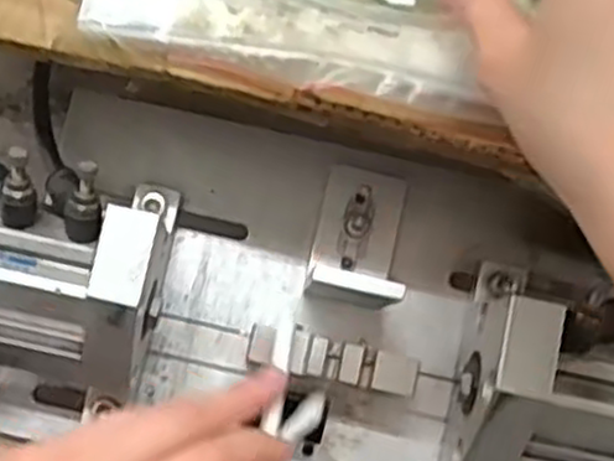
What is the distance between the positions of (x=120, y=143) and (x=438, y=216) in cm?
15.0

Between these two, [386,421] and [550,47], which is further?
[386,421]

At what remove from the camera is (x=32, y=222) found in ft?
1.12

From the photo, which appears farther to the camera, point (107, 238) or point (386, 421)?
point (386, 421)

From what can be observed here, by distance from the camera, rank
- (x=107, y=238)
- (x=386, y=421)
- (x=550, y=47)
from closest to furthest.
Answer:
(x=550, y=47)
(x=107, y=238)
(x=386, y=421)

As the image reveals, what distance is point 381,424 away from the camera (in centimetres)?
39.5

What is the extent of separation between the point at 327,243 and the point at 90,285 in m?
0.12

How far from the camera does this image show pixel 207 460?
275 millimetres

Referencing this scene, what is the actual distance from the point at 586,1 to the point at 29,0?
0.661 feet

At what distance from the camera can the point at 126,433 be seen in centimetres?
27.2

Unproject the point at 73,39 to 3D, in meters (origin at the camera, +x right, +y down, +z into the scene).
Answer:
(-0.087, -0.071, 0.323)

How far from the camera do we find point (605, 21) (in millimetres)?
244

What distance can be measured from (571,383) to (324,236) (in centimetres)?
12.3

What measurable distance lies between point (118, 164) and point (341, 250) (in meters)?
0.11

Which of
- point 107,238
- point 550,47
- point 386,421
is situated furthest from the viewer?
point 386,421

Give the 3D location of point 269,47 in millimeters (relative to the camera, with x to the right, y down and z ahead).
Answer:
(-14, -65, 316)

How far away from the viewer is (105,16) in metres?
0.32

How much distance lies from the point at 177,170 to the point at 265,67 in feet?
0.34

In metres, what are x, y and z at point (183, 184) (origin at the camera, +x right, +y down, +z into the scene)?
(-0.057, -0.021, 0.403)

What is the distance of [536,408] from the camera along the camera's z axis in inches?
13.43

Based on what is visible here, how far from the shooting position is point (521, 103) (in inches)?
10.29

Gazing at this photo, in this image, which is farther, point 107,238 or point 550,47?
point 107,238

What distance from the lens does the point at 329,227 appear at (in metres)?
0.40
